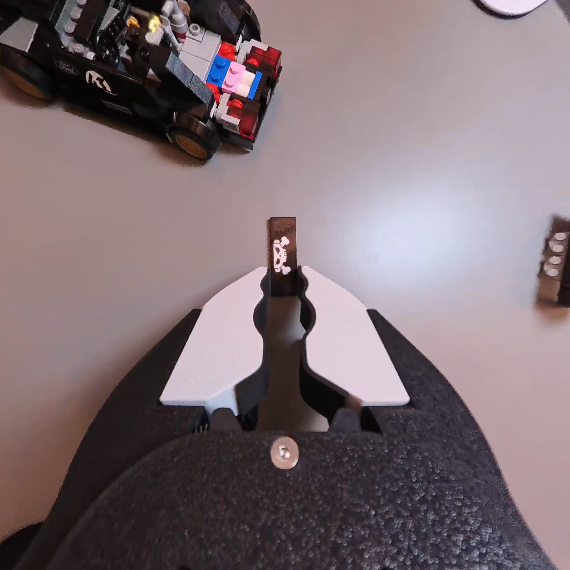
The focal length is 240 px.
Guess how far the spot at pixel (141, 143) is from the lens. approx. 5.8 in
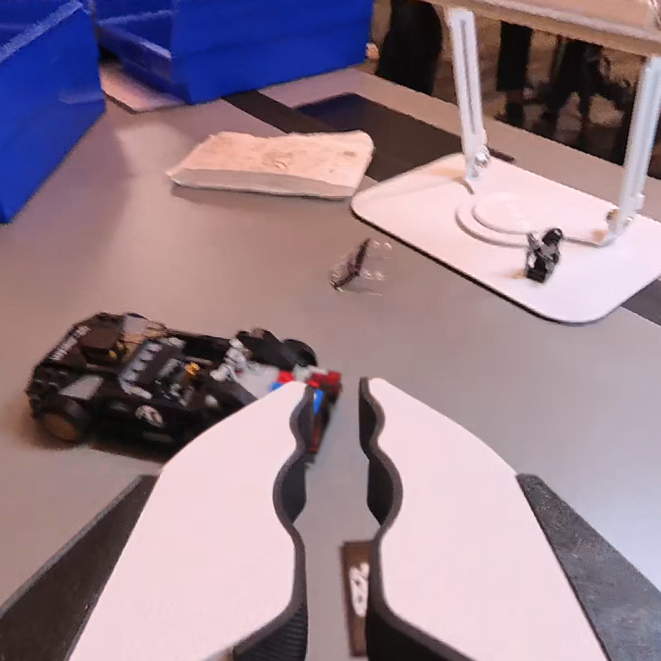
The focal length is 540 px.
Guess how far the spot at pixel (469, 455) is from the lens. approx. 3.8 in
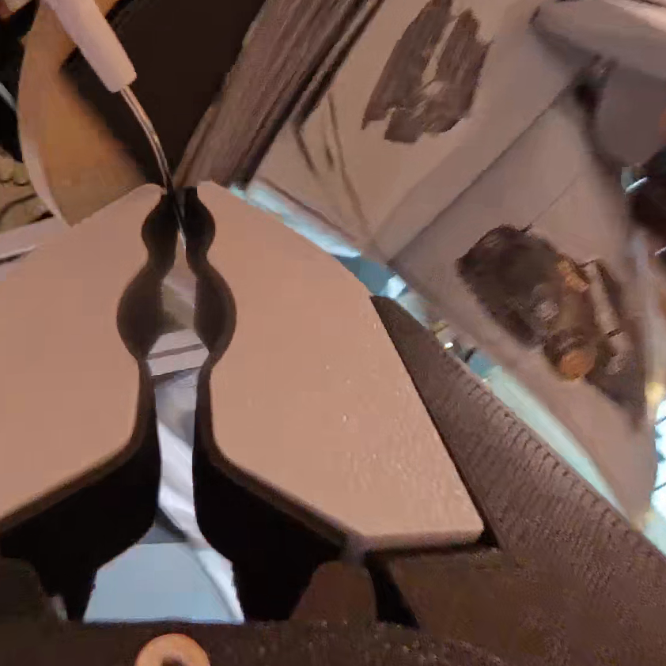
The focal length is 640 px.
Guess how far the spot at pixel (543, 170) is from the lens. approx. 11.2 in
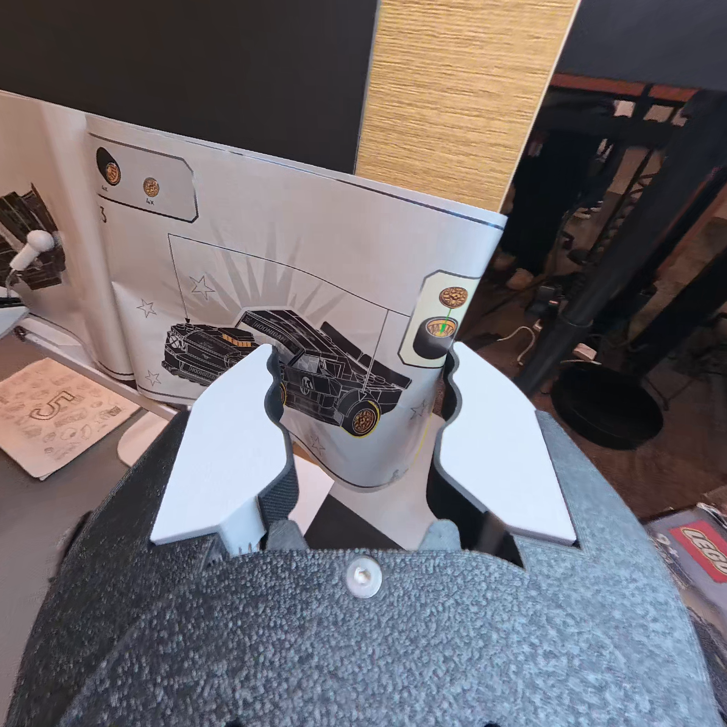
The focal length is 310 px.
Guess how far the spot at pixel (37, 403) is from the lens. approx. 13.7 in
